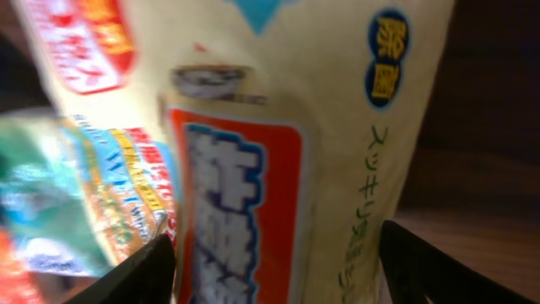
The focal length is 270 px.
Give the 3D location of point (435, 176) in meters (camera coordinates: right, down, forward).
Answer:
(0.062, 0.009, 0.100)

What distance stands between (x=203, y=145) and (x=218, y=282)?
0.038 m

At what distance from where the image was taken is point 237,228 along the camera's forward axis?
0.071 m

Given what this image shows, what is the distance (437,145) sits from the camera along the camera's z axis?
0.316 feet

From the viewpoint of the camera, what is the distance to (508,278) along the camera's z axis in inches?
4.11

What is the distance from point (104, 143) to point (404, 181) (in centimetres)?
12.7

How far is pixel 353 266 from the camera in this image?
0.085 meters

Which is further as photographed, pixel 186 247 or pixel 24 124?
pixel 24 124

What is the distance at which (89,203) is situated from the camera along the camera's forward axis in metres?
0.135

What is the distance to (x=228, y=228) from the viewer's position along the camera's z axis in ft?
0.235

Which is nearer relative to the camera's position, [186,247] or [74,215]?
[186,247]

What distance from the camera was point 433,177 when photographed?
0.100 meters

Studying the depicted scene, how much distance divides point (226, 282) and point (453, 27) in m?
0.102

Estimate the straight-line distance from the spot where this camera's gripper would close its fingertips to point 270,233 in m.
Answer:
0.027

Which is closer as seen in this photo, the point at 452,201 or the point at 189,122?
the point at 189,122

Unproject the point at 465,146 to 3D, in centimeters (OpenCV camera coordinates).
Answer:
(6.9, -0.2, 9.4)

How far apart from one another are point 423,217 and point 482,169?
27 millimetres

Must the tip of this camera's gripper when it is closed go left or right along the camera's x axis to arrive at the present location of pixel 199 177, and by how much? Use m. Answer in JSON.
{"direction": "left", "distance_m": 0.018}

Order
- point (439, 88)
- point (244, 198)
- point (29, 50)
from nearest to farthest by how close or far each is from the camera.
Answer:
point (244, 198) → point (439, 88) → point (29, 50)

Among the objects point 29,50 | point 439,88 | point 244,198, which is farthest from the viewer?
point 29,50

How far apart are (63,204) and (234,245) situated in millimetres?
116

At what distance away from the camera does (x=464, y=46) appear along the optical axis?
3.36 inches

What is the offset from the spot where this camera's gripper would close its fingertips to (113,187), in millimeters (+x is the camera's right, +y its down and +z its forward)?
(-73, -17, 34)

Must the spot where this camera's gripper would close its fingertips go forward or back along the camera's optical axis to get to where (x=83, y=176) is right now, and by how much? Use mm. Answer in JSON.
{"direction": "forward", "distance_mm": 36}

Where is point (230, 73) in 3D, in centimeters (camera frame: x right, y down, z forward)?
(-0.9, -2.0, 7.0)

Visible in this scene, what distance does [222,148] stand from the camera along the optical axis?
69 millimetres

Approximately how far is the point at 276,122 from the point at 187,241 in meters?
0.044
